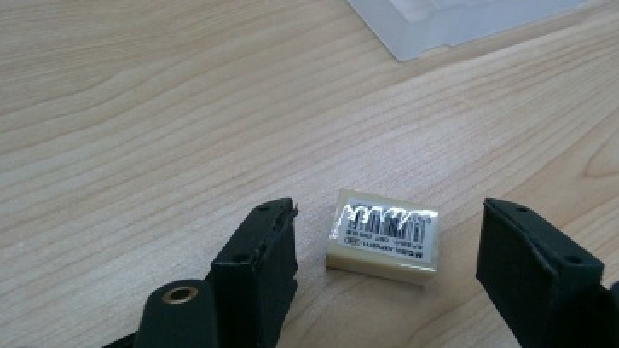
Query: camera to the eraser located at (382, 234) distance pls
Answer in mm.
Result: 110 millimeters, roughly.
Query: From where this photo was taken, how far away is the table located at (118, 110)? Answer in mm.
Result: Maybe 138 millimeters.
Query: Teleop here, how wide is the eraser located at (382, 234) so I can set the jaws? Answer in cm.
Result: That'd be about 3.2 centimeters.
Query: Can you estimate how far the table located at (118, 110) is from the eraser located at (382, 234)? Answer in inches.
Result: Best guess: 4.3 inches.
